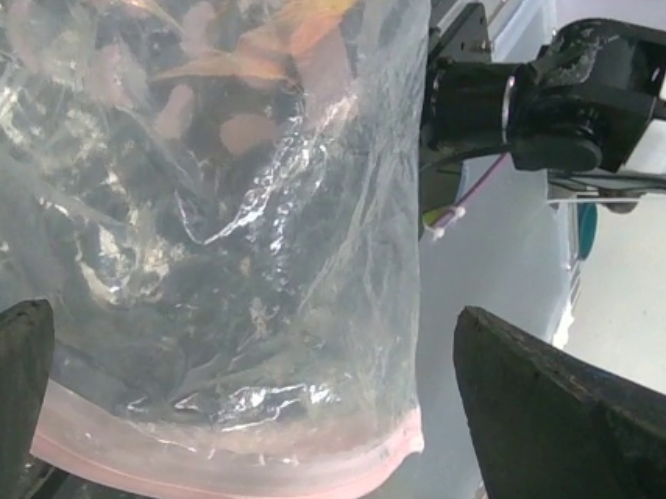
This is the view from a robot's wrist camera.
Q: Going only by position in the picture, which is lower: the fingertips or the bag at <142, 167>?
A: the fingertips
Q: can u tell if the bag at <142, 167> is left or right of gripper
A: left
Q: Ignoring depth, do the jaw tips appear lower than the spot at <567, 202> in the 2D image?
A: yes
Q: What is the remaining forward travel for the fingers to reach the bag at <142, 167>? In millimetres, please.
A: 117 millimetres
